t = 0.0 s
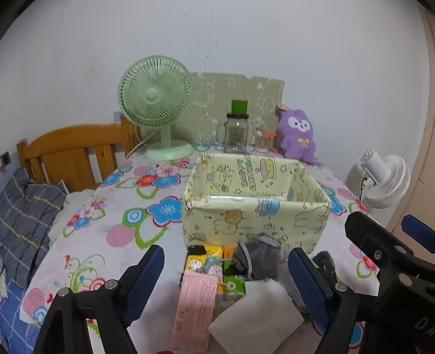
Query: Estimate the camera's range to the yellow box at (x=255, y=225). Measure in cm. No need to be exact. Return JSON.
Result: {"value_cm": 22}
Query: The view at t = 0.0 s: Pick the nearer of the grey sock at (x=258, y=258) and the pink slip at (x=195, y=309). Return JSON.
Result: {"value": "pink slip"}
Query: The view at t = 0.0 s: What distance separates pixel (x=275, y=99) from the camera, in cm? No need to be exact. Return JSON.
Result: {"value_cm": 66}
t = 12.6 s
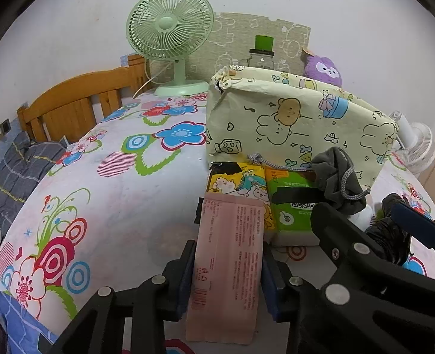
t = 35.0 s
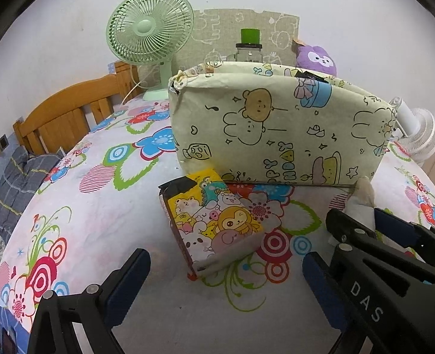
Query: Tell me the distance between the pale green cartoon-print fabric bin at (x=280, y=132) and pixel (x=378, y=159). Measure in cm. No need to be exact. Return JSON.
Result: {"value_cm": 11}
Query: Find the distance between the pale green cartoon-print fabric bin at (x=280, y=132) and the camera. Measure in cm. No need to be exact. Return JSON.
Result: {"value_cm": 13}
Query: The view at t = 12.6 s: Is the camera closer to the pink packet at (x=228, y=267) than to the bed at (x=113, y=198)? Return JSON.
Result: {"value": true}
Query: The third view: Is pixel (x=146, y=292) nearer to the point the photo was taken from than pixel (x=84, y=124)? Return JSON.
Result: {"value": true}
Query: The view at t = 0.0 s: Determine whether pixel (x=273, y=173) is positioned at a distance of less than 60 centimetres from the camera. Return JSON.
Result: {"value": true}
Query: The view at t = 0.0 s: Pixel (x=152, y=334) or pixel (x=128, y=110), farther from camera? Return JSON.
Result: {"value": "pixel (x=128, y=110)"}
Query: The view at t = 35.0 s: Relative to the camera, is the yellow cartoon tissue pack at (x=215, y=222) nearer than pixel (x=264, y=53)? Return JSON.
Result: {"value": true}
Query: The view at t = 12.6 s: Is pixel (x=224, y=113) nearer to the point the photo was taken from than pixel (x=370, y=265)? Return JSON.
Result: {"value": false}
